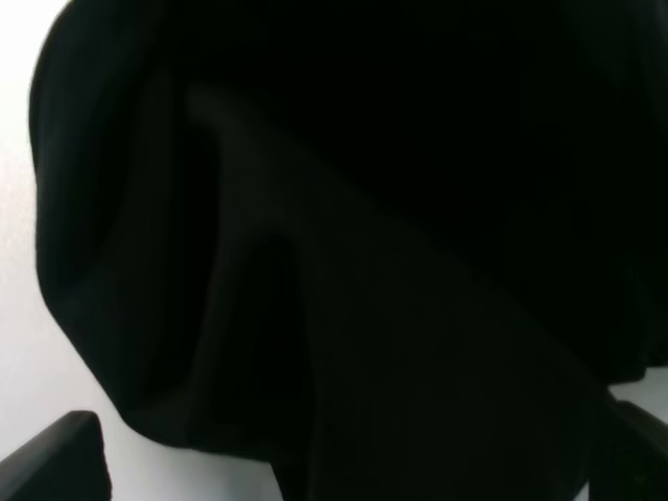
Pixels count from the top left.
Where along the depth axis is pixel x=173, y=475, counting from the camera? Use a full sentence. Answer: Pixel x=173, y=475 is at a depth of 185 mm.
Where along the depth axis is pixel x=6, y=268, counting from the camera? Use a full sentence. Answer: Pixel x=6, y=268 is at a depth of 196 mm.
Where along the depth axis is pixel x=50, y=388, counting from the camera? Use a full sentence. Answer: Pixel x=50, y=388 is at a depth of 189 mm.
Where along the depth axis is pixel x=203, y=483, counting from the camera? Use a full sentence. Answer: Pixel x=203, y=483 is at a depth of 184 mm.
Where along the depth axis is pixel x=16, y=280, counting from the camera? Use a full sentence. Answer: Pixel x=16, y=280 is at a depth of 195 mm.
